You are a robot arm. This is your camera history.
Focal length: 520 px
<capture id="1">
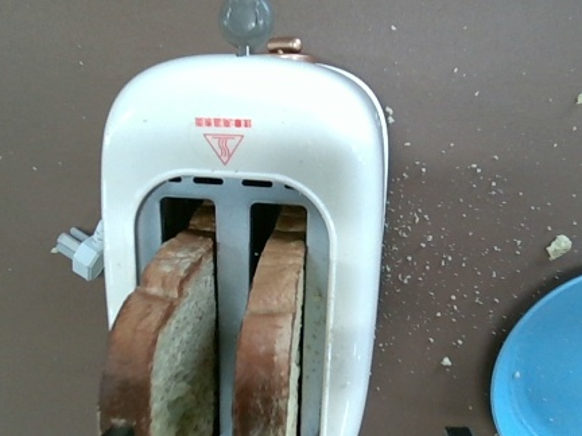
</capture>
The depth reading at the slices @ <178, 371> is 21.0 centimeters.
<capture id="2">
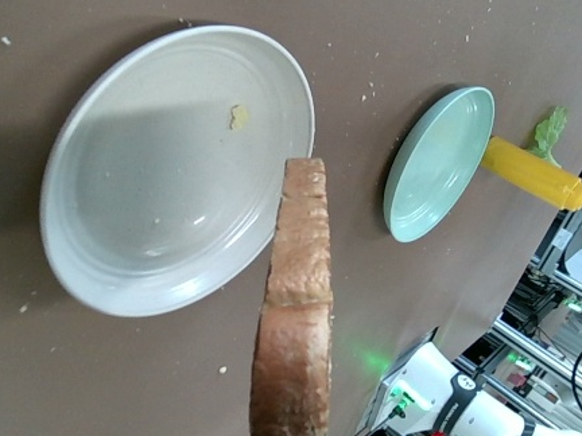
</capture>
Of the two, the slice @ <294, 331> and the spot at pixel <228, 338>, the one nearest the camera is the slice @ <294, 331>.
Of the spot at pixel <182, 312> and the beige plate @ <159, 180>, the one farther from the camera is the spot at pixel <182, 312>.
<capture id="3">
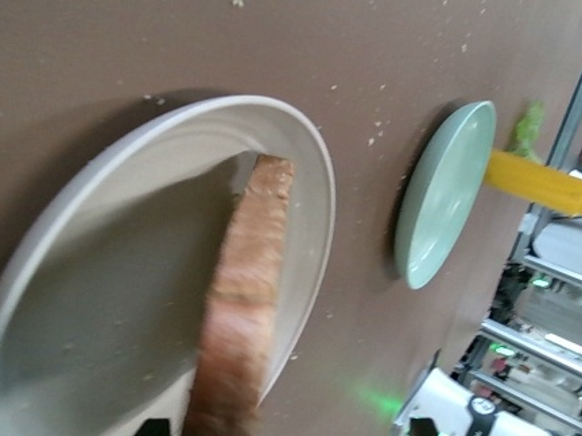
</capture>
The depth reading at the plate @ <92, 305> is 19.7 centimeters.
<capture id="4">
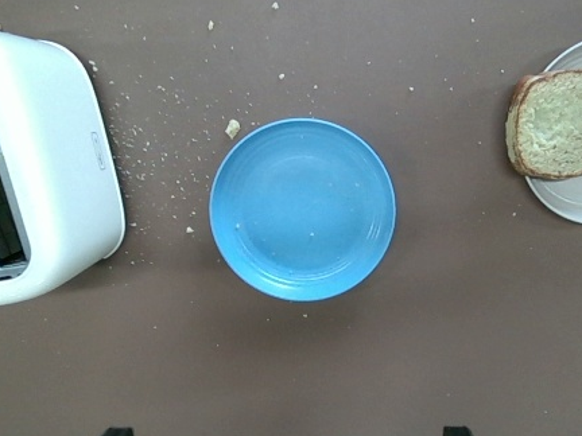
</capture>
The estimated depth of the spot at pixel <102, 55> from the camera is 55.7 centimeters.
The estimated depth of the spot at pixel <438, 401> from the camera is 62.5 centimeters.
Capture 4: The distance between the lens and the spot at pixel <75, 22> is 55.1 centimeters.
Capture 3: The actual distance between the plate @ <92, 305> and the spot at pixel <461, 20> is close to 37.5 centimeters.
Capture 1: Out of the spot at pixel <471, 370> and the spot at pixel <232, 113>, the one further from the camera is the spot at pixel <471, 370>.
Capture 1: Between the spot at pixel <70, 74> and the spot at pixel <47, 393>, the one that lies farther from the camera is the spot at pixel <47, 393>.
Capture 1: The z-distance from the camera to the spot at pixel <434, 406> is 41.4 centimeters.
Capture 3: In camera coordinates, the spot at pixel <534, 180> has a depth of 62.0 centimeters.
